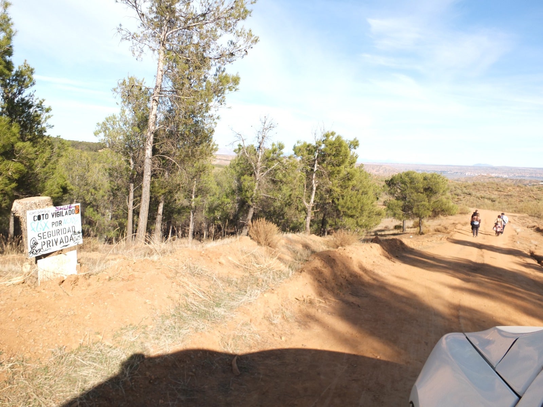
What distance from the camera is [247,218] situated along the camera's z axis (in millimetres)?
20984

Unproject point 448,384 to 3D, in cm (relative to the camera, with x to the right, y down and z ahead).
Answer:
(118, 121, 223)

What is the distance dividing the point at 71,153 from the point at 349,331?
24697 mm

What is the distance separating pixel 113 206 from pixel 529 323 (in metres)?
25.5

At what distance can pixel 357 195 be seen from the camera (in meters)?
22.8

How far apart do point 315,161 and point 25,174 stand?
1477cm

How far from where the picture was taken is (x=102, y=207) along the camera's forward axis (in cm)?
2528

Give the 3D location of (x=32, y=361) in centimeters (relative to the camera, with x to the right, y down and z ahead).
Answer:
(-281, 186, 390)

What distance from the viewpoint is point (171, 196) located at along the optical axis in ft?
56.7

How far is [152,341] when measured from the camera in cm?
480

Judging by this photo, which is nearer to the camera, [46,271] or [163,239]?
[46,271]

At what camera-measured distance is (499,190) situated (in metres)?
63.4

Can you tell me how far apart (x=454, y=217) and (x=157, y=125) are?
3230 centimetres

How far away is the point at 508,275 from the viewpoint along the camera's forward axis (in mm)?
10617

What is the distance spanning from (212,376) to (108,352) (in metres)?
1.42

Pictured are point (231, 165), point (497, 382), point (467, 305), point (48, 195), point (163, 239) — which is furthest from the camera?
point (231, 165)

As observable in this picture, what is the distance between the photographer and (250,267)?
8727mm

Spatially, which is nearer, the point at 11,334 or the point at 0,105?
the point at 11,334

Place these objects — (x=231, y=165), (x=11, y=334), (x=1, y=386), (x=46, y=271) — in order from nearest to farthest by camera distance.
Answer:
(x=1, y=386), (x=11, y=334), (x=46, y=271), (x=231, y=165)

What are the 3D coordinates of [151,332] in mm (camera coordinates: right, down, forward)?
(-1794, 1931, 4977)

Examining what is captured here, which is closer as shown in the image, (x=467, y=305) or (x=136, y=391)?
(x=136, y=391)

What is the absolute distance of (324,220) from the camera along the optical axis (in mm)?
24594

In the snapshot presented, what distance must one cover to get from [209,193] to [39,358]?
21.1 metres
